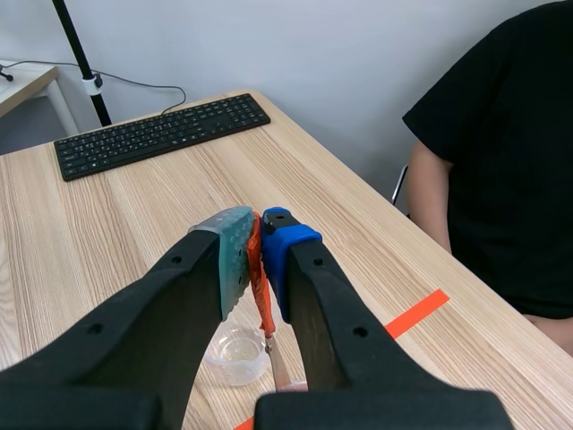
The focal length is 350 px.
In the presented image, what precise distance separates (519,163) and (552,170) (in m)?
0.047

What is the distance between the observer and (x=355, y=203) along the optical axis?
0.617m

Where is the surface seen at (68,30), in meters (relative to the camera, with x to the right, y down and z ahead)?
(-0.429, -0.352, 0.663)

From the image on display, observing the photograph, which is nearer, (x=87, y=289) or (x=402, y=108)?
(x=87, y=289)

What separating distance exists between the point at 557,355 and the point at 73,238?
0.700 m

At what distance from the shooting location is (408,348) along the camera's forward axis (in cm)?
43.8

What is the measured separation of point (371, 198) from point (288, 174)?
0.522 feet

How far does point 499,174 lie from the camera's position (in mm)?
597

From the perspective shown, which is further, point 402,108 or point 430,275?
point 402,108

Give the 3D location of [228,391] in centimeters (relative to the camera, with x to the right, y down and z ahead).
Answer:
(-7.2, 20.4, 39.8)

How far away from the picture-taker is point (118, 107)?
0.977m

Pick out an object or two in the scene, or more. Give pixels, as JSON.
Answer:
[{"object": "orange strip", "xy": [258, 273]}]

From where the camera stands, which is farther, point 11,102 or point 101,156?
point 11,102

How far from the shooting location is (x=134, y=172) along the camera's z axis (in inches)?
25.69

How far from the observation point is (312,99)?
884mm

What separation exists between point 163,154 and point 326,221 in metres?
0.354

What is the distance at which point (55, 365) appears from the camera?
55mm

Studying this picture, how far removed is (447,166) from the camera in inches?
28.11
